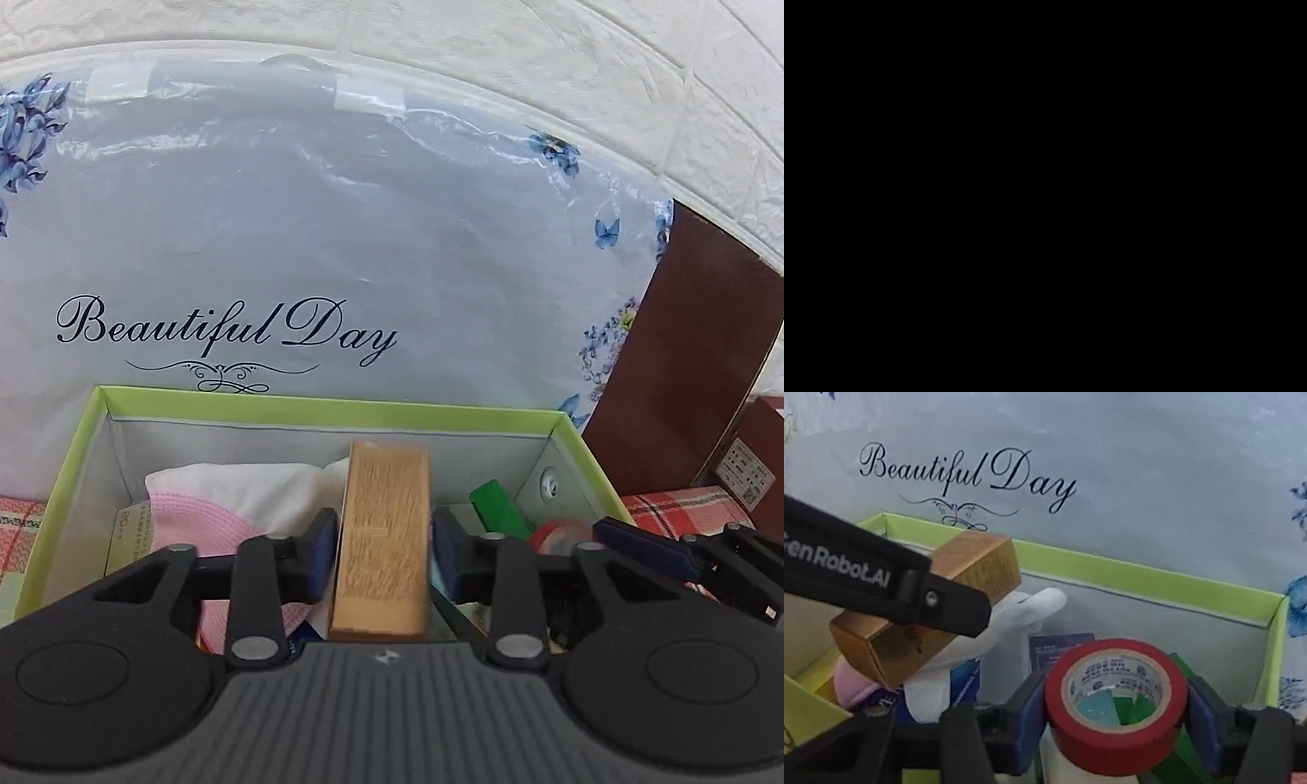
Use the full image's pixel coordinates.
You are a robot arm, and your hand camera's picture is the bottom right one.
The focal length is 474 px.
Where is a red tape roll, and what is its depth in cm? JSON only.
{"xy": [1113, 746], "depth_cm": 11.2}
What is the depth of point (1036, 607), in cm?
26.2
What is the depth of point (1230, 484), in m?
0.229
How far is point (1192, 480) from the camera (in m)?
0.234
